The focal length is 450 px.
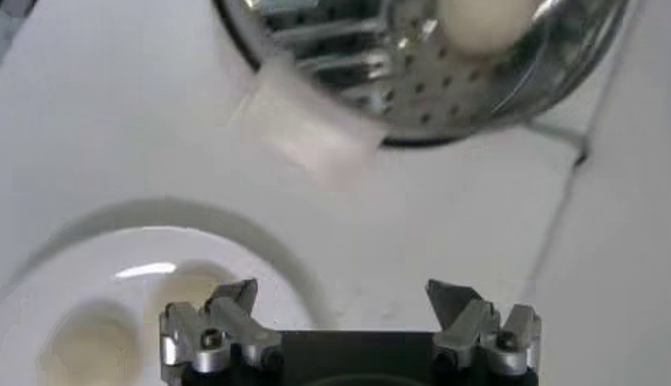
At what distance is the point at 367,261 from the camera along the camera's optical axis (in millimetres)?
482

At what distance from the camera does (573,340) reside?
1.781ft

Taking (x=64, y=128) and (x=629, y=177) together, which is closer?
(x=64, y=128)

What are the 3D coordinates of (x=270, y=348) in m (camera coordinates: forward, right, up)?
(0.146, -0.021, -0.051)

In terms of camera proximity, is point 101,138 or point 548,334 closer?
point 101,138

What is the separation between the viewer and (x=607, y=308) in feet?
1.831

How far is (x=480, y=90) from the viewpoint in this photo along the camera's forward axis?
0.355 meters

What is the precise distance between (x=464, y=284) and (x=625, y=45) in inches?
14.61

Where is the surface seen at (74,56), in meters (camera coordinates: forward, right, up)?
(0.411, -0.248, 0.129)

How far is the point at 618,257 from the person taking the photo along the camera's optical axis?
564mm

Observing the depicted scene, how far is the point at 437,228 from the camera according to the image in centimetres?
50.4

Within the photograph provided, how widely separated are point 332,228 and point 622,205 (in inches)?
14.79

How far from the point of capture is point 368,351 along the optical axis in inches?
6.15

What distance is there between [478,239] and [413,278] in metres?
0.090

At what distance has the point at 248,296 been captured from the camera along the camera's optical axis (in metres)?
0.202

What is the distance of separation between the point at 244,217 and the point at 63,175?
173mm

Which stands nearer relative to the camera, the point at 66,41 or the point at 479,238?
the point at 66,41

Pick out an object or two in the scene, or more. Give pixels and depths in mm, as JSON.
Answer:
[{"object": "plate", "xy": [32, 292], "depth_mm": 381}, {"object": "steamer", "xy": [412, 25], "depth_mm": 341}]
